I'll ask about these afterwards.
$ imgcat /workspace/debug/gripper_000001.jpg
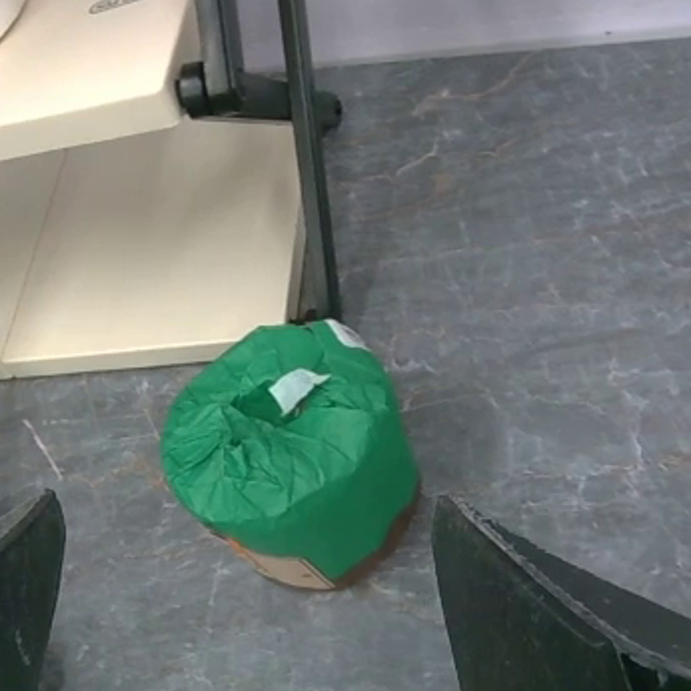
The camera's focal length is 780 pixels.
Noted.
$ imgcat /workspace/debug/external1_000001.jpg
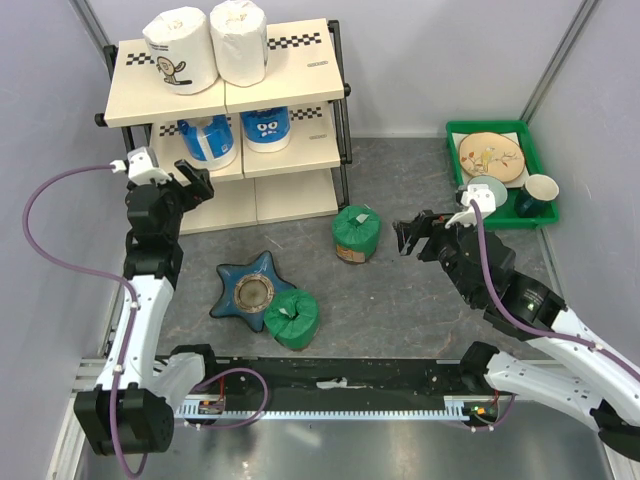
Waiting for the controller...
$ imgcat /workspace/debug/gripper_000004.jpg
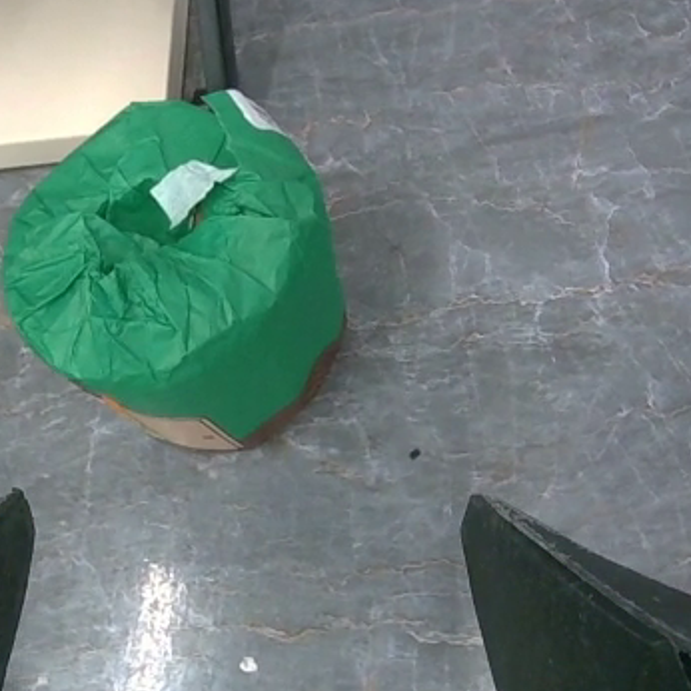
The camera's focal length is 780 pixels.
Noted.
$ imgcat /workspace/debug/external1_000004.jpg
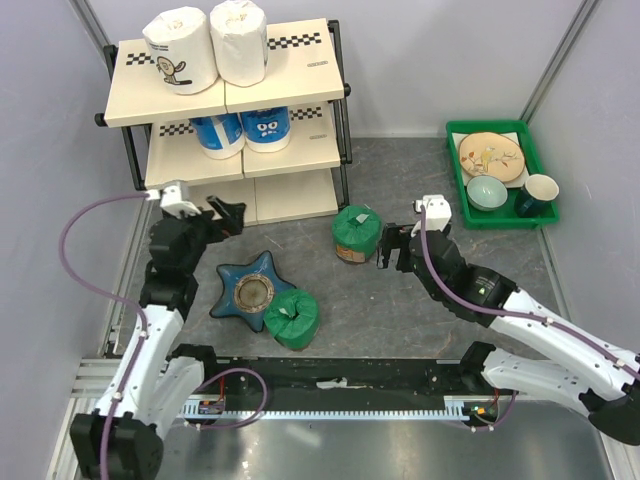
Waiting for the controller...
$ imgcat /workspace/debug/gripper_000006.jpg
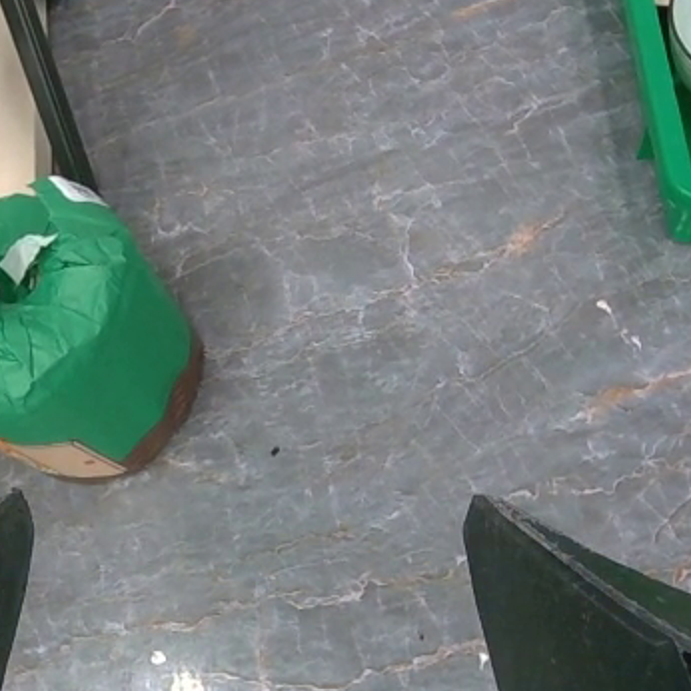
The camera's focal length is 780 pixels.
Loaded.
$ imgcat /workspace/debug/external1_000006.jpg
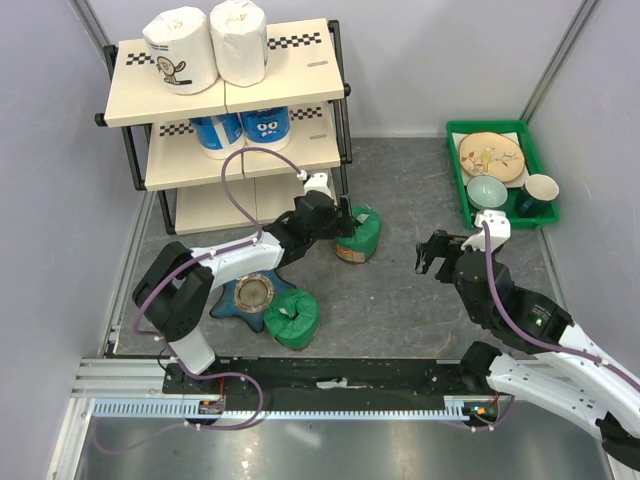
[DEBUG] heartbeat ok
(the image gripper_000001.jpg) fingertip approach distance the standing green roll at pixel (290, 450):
143 millimeters
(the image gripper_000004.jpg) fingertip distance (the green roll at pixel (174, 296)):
126 millimeters
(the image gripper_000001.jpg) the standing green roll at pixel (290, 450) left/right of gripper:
right
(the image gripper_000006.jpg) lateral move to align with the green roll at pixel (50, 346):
left by 83 millimeters
